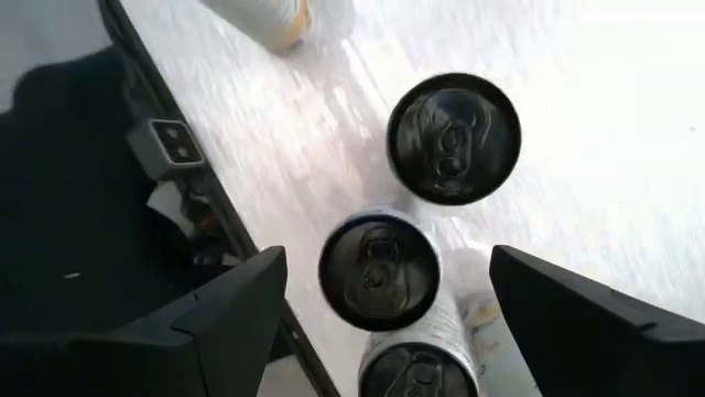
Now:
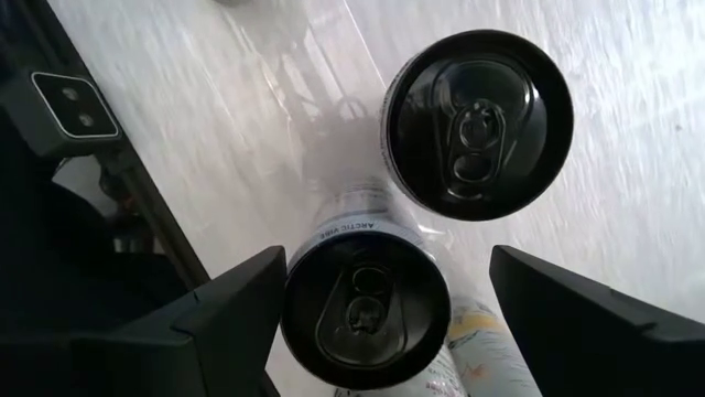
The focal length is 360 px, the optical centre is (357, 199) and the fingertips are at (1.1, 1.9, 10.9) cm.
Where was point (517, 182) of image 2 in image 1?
[486, 176]
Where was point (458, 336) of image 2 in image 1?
[481, 322]
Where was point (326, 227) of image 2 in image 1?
[351, 214]
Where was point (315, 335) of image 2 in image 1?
[344, 292]
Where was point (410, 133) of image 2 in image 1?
[405, 146]
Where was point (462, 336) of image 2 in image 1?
[484, 322]
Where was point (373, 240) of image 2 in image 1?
[383, 222]
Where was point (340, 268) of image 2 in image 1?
[360, 242]
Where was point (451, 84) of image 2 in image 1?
[430, 111]
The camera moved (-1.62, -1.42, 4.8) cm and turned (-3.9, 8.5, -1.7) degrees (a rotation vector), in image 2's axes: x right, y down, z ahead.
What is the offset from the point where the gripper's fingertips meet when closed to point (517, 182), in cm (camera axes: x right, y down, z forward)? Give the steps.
In image 1: (486, 176)
Lens distortion: small
Without the rotation = (486, 176) rotated by (3.9, -8.5, 1.7) degrees = (430, 156)
Shift in x = 430 - 517 = -87 px
Pixels from centre = 430 - 357 = 73 px
Depth = (focal length * move right - pixels from centre * move ahead) / shift = (360 * (-1.62) - 73 * 4.8) / (-87) = (-583.2 - 350.4) / (-87) = -933.6 / (-87) = 10.7 cm
Right of the camera = (x - centre x) * depth / focal length = (517 - 357) * 10.7 / 360 = 4.8 cm
Down from the camera = (y - centre y) * depth / focal length = (182 - 199) * 10.7 / 360 = -0.5 cm
Offset = (right, down, depth) - fingertips = (4.8, -0.5, 10.7) - (1.1, 1.9, 10.9) = (3.7, -2.4, -0.2) cm
Between the fingers? no
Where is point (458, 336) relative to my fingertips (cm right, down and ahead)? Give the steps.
In image 1: (481, 322)
Lens distortion: small
Without the rotation = (481, 322) rotated by (3.9, -8.5, 1.7) degrees = (419, 294)
Shift in y = 294 - 336 = -42 px
Pixels from centre = 294 - 199 = 95 px
Depth = (focal length * move down - pixels from centre * move ahead) / shift = (360 * (-1.42) - 95 * 4.8) / (-42) = (-511.2 - 456) / (-42) = -967.2 / (-42) = 23.0 cm
Right of the camera = (x - centre x) * depth / focal length = (458 - 357) * 23.0 / 360 = 6.5 cm
Down from the camera = (y - centre y) * depth / focal length = (336 - 199) * 23.0 / 360 = 8.8 cm
Offset = (right, down, depth) - fingertips = (6.5, 8.8, 23.0) - (1.1, 1.9, 10.9) = (5.4, 6.9, 12.1) cm
Between the fingers? no
